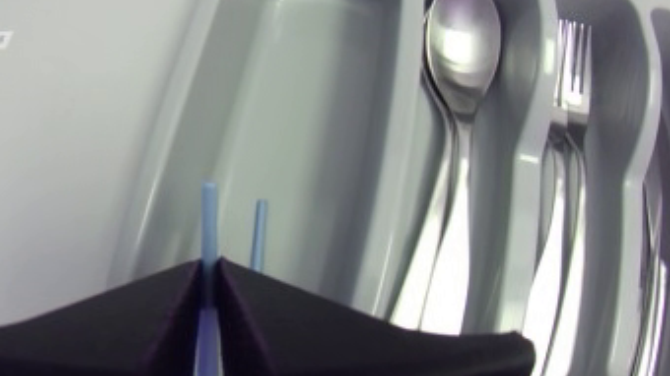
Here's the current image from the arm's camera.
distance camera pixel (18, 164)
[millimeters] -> Around 201 mm.
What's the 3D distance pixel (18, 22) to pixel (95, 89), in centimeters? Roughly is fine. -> Around 10 cm.
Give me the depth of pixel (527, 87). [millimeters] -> Around 187 mm.
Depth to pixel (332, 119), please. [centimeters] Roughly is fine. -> Around 22 cm.
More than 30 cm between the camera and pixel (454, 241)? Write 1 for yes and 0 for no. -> 0
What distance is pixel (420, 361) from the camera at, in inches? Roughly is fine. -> Around 2 in.
